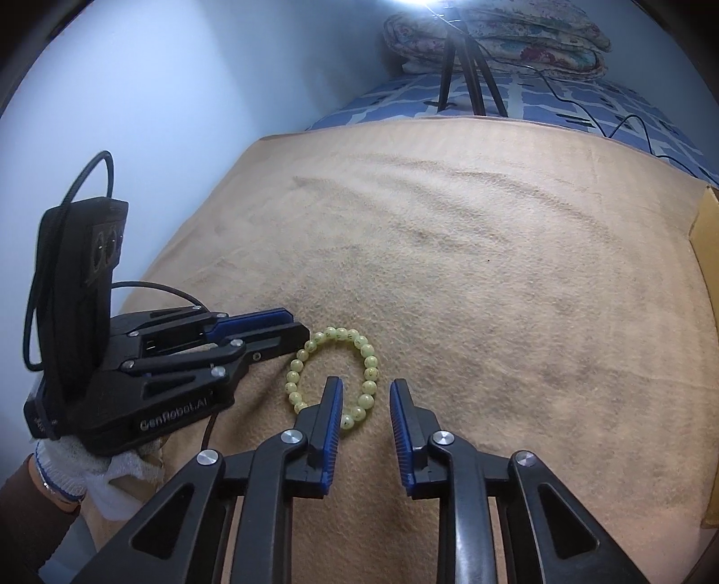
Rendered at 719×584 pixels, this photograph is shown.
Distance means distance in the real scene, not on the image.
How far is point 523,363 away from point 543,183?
17.4 cm

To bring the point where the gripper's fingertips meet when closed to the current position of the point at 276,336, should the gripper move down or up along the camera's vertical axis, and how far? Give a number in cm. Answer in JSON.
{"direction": "up", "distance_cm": 2.2}

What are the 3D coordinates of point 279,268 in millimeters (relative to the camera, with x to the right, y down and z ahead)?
(-69, -37, 227)

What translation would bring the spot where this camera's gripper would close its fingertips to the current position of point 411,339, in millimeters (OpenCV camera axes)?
(28, -22, 24)

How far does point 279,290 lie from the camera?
0.211 m

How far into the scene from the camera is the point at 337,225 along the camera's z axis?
234mm

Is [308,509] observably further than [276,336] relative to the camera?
No

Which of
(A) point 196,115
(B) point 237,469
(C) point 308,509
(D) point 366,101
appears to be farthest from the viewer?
(D) point 366,101

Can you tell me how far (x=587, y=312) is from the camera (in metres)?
0.123

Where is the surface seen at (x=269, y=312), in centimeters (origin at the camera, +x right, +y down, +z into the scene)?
(-5.9, 0.0, 17.4)

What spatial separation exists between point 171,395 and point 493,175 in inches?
11.08

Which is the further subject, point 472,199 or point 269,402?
point 472,199

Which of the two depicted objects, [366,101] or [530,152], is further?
[366,101]

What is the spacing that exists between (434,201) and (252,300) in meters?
0.171

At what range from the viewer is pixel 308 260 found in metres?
0.220

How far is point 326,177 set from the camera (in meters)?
0.294

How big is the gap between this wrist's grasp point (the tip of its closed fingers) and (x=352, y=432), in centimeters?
2.6

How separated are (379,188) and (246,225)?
0.520 feet

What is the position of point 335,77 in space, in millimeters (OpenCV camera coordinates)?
(-70, -638, 550)

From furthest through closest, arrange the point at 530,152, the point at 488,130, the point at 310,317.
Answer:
the point at 488,130 → the point at 530,152 → the point at 310,317

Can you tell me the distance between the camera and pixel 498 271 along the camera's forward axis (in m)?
0.158

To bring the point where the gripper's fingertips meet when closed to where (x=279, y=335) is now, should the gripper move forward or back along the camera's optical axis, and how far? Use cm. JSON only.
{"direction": "forward", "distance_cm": 3.0}

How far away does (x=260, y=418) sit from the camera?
6.10 inches

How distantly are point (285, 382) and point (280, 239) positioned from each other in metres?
0.146

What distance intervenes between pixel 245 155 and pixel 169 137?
0.530ft

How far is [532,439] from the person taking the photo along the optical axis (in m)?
0.102

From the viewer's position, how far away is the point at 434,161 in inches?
9.71
